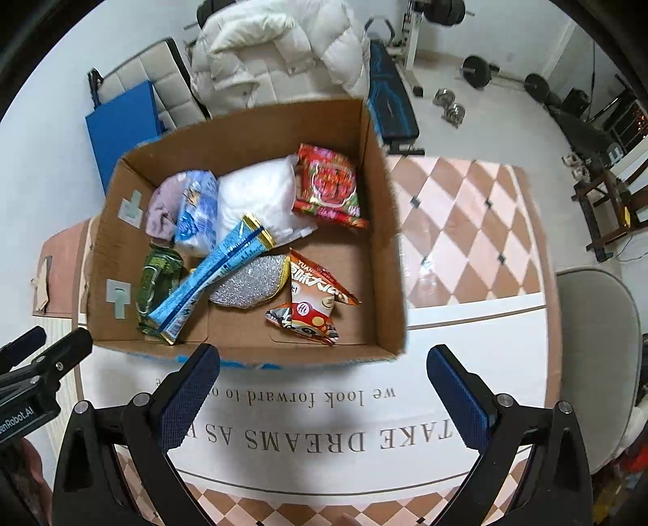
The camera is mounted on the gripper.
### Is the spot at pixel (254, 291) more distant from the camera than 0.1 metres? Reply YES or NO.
YES.

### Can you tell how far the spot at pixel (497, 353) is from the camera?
25 centimetres.

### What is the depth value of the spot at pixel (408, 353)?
26 centimetres.

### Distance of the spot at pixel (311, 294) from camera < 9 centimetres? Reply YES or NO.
NO.

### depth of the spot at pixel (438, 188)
30 centimetres.

